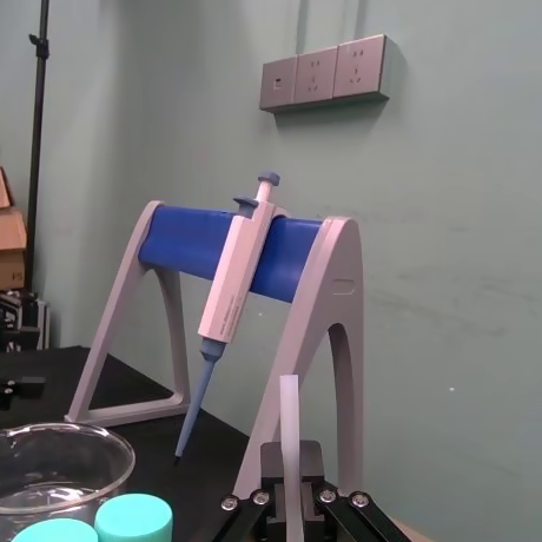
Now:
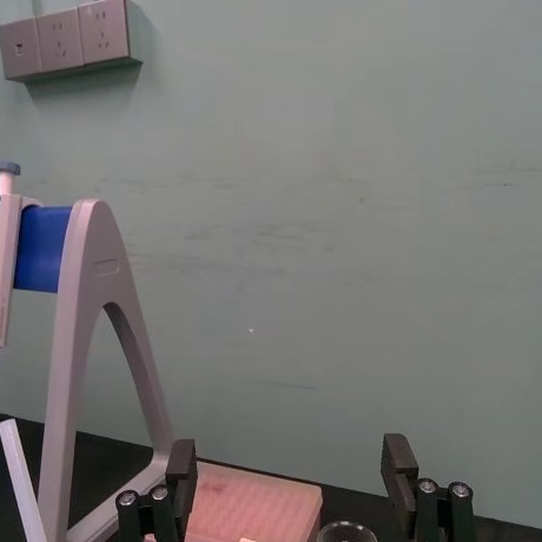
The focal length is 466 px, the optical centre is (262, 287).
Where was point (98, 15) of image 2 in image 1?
[355, 53]
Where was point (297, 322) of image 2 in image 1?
[512, 393]
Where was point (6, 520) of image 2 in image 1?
[191, 508]
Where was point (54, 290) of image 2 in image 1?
[289, 300]
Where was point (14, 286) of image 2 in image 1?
[250, 289]
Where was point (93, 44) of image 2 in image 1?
[345, 79]
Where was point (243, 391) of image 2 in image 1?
[428, 453]
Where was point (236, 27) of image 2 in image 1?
[501, 64]
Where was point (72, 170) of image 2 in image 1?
[299, 195]
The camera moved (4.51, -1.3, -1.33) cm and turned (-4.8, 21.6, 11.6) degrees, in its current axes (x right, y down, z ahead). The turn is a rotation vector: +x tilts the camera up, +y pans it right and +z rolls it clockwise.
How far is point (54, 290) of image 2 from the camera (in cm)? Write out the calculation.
Same point in image 1: (289, 300)
Lens distortion: small
With the camera's turn undone = (289, 300) rotated by (4.8, -21.6, -11.6) degrees = (107, 273)
Disparity in x = 107 - 54 = 53 px
Pixels from centre = 107 - 262 = -155 px
Depth = (focal length · move right - pixels from centre · move ahead) / disparity = (466 · 4.51 - (-155) · (-1.33)) / 53 = (2101.66 - 206.15) / 53 = 1895.51 / 53 = 35.8 cm
